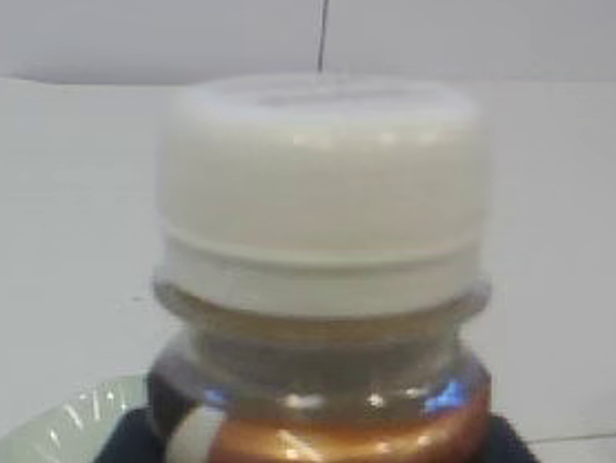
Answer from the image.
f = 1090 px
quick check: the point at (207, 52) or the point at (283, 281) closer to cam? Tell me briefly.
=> Going with the point at (283, 281).
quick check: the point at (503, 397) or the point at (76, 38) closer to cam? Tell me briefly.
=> Going with the point at (503, 397).
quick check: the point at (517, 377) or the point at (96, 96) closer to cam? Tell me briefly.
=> Going with the point at (517, 377).
